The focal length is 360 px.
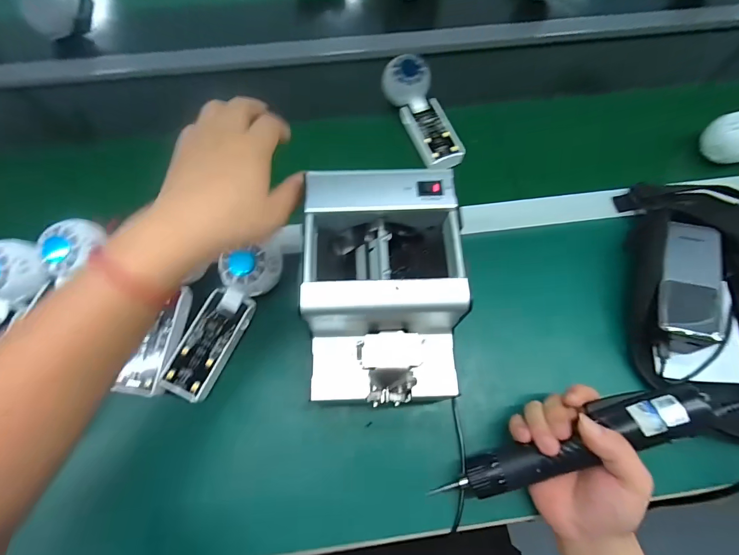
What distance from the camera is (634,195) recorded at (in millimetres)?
447

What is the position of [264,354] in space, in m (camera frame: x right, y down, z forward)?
(-0.112, 0.082, 0.387)

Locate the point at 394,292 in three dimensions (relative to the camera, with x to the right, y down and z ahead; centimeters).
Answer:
(1.8, 1.1, 26.1)

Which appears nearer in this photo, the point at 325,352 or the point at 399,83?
the point at 325,352

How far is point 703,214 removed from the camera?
0.407 metres

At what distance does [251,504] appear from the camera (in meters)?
0.368

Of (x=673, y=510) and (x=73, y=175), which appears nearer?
(x=673, y=510)

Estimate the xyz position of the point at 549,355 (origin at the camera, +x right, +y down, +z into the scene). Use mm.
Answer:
(196, 85, 392)

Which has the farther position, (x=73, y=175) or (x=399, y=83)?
(x=73, y=175)

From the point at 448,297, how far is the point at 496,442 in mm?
182

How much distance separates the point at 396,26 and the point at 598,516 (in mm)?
1030

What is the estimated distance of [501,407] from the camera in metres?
0.363

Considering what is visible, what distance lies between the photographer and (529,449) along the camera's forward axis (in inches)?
12.23

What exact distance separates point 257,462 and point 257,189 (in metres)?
0.279

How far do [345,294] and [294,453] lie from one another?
21.3cm

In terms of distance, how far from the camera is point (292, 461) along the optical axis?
0.372 m

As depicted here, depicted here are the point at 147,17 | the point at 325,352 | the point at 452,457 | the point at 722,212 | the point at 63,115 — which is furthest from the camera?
the point at 63,115

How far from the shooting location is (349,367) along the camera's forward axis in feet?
0.984

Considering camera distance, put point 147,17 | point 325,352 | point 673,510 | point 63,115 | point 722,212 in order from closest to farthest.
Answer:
point 325,352 → point 722,212 → point 147,17 → point 673,510 → point 63,115

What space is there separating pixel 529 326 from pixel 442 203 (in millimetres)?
207

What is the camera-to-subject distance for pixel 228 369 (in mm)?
381

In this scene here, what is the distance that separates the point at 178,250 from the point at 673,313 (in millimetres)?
487

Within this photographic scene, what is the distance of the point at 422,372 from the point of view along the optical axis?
1.005ft
